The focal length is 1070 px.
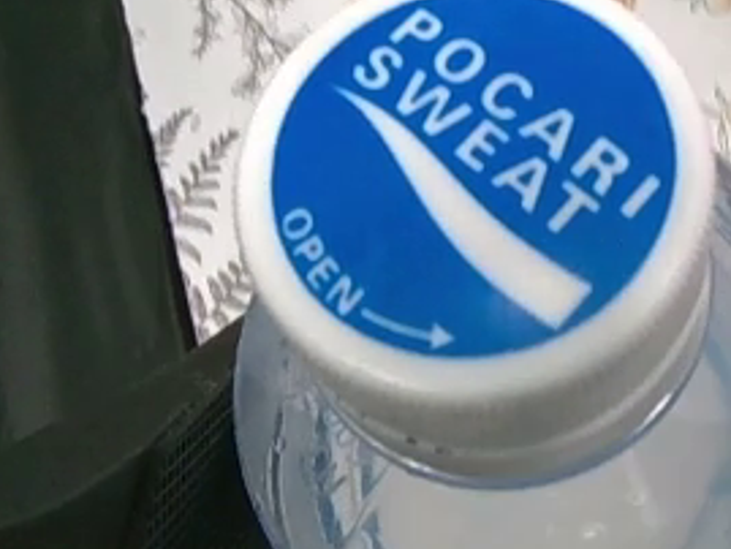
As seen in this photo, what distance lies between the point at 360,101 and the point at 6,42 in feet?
1.19

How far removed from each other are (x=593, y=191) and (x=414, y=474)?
3.2 cm

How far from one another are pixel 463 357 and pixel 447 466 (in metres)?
0.02

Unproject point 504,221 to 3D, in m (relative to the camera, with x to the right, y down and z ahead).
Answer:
(0.008, -0.003, 0.061)

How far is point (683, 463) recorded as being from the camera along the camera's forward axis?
3.41 inches

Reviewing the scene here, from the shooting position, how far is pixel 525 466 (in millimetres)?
75

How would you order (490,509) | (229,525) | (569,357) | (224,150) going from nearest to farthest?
(569,357) → (490,509) → (229,525) → (224,150)

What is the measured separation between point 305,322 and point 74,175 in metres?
0.33

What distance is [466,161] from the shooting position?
2.46 inches

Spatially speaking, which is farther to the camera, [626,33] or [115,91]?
[115,91]

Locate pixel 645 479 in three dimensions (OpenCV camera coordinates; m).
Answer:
(0.023, 0.017, 0.085)

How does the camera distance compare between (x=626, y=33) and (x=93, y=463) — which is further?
(x=93, y=463)

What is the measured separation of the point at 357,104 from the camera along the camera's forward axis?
0.214 feet

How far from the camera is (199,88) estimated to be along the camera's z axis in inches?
14.37

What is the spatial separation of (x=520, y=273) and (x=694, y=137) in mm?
13

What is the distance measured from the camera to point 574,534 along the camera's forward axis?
86 millimetres

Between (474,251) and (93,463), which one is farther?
(93,463)

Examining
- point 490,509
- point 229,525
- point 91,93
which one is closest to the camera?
point 490,509

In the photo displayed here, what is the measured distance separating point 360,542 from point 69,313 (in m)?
0.28

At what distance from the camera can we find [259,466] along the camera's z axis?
103mm

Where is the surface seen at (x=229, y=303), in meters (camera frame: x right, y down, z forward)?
(-0.040, 0.008, 0.342)

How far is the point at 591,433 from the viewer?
0.234 ft

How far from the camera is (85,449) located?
0.10 m
